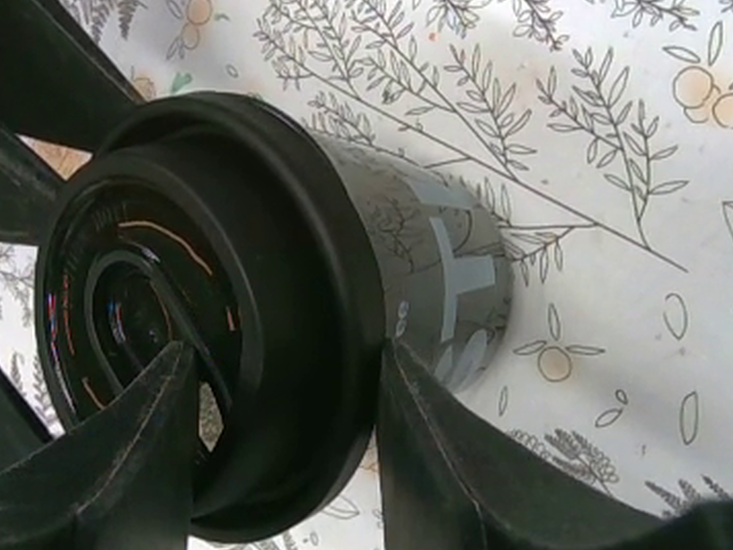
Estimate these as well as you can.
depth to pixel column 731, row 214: 19.4 centimetres
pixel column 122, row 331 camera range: 16.0 centimetres
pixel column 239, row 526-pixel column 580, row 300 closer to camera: pixel column 239, row 526
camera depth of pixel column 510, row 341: 22.7 centimetres
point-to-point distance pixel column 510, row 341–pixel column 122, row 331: 11.1 centimetres
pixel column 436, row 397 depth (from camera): 11.3 centimetres
